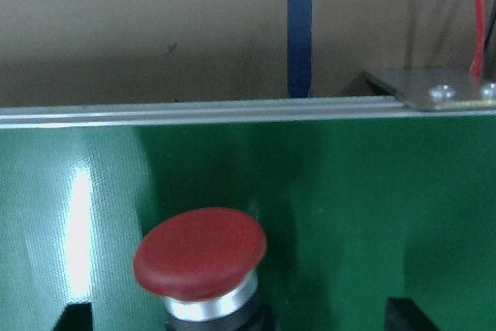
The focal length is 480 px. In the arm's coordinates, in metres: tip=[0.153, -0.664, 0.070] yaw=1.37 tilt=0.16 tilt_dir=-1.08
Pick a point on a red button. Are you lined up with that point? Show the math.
Red button: pixel (199, 254)
Where the gripper would land: (235, 311)
Error right in the picture ≈ -0.008 m
Error up in the picture ≈ 0.030 m
Picture right, in the arm's axes = (cos(yaw), sin(yaw)) = (cos(1.37), sin(1.37)) = (0.199, 0.980)
Picture up, in the arm's axes = (-sin(yaw), cos(yaw)) = (-0.980, 0.199)
Move = error right · picture right + error up · picture up = -0.008 · (0.199, 0.980) + 0.030 · (-0.980, 0.199) = (-0.031, -0.002) m
New position = tip + move = (0.153, -0.664) + (-0.031, -0.002) = (0.122, -0.666) m
Distance to move = √((-0.031)² + (-0.002)²) = 0.031 m
Lined up (within 0.02 m)? 0.031 ≥ 0.02, so no
